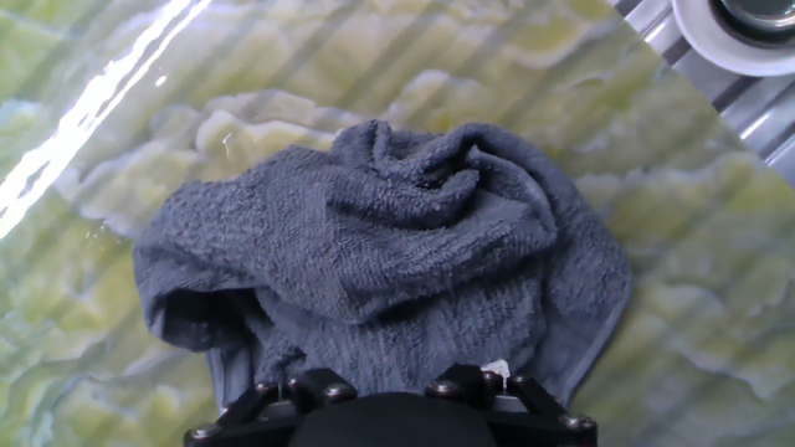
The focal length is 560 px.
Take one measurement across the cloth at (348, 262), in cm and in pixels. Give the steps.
Actual size ≈ 27.5 cm
Edge pixels: (134, 265), (625, 260)
Apparent size = √((625 - 134)² + (265 - 260)²) = 491 px
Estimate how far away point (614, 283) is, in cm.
32.0
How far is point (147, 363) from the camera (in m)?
0.383
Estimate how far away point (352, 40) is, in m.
0.352
